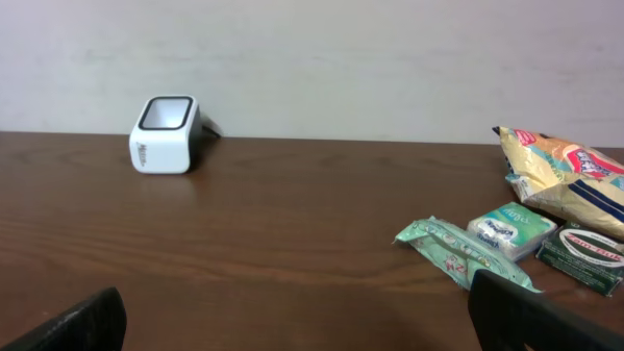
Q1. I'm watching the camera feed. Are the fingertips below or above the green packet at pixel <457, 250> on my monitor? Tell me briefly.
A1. In the image, the fingertips are below the green packet at pixel <457, 250>.

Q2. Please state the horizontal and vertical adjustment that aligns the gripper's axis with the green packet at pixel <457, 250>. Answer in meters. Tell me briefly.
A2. You'd move 0.151 m to the right and 0.106 m down.

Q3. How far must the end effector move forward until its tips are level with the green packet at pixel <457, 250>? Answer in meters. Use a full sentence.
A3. In the pointing direction, the distance still to close between the jaws and the green packet at pixel <457, 250> is 0.179 m.

